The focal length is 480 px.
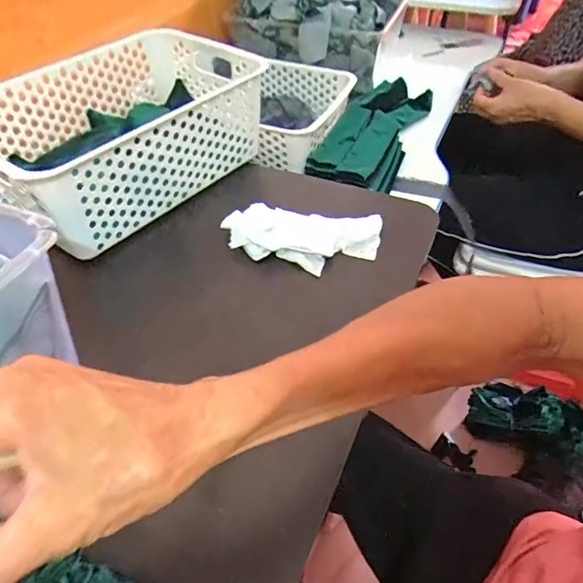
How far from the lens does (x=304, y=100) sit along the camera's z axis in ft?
2.743

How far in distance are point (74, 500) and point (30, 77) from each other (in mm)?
537

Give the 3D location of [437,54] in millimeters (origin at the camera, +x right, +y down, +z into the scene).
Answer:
(363, -590, 1186)

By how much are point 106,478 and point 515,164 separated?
2.778ft

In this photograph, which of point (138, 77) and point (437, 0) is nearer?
point (138, 77)

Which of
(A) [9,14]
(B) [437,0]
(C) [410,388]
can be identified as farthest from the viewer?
(B) [437,0]

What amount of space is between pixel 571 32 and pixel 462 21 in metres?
0.507

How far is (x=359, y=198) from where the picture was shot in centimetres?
57.0

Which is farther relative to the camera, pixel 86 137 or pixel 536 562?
pixel 86 137

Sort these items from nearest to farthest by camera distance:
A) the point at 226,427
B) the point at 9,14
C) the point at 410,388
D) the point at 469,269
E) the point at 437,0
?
the point at 226,427 < the point at 410,388 < the point at 9,14 < the point at 469,269 < the point at 437,0

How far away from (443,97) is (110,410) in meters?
1.005

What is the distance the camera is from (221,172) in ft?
1.907

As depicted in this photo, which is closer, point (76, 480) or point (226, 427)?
point (76, 480)

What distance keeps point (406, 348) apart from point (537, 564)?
0.291 metres

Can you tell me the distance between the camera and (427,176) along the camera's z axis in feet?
4.050

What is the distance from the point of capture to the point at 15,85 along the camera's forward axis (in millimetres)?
531

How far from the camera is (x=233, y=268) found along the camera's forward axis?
23.16 inches

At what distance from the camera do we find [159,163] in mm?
487

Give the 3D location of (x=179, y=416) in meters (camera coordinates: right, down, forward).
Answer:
(-0.044, 0.049, 0.188)

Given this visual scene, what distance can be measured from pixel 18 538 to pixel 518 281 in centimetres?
27.5

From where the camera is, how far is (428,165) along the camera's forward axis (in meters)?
1.195

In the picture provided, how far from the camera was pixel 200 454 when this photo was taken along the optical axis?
18.5cm

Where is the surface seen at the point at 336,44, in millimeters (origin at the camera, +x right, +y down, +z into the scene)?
(81, -450, 868)
